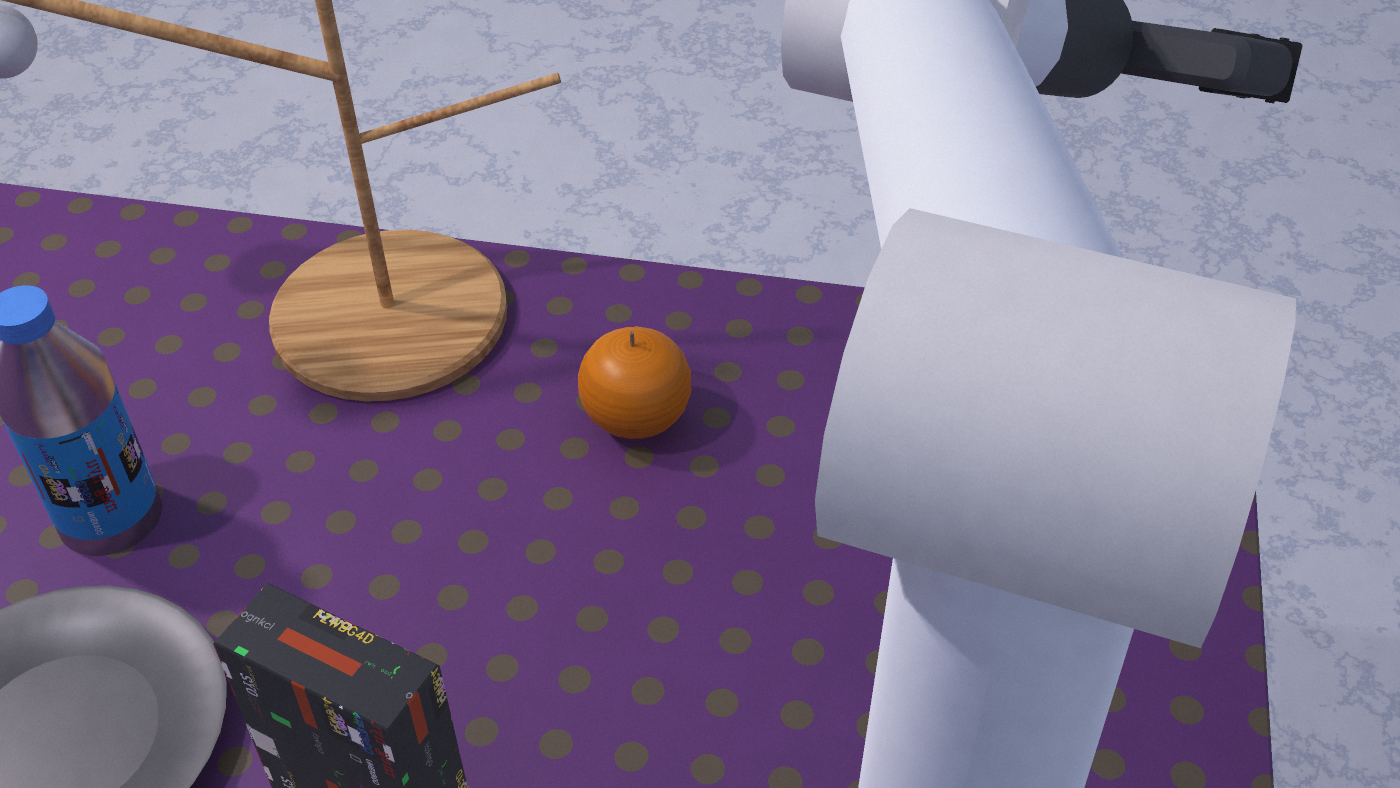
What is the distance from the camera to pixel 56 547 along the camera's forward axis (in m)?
0.92

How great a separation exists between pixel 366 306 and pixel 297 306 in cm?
4.5

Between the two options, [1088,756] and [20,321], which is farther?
[20,321]

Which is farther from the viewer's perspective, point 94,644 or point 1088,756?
point 94,644

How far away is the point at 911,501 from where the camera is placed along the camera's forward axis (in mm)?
333

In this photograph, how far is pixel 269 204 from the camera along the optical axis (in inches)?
83.51

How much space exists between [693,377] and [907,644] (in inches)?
24.66

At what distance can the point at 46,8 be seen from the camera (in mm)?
851

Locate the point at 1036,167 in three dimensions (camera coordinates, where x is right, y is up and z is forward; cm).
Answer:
(8.7, 5.9, 41.5)

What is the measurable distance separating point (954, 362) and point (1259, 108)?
2.09 meters

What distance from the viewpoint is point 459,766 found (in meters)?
0.70

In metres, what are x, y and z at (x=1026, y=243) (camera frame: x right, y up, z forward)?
(0.071, 0.033, 0.347)

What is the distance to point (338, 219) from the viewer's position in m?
2.10

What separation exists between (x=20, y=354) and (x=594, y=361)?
31.1 cm

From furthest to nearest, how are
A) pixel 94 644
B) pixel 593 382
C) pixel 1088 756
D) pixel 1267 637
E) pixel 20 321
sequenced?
pixel 1267 637 → pixel 593 382 → pixel 94 644 → pixel 20 321 → pixel 1088 756

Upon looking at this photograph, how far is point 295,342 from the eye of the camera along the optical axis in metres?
1.01

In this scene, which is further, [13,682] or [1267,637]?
[1267,637]

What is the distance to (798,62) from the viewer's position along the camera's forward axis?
639mm

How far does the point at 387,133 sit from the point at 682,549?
0.30m

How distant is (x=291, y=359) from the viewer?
1.00m

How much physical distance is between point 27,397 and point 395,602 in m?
0.22

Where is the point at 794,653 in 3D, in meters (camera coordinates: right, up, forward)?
(0.051, -0.140, 0.864)

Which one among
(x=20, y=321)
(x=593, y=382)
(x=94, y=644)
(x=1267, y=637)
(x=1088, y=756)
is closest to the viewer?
(x=1088, y=756)
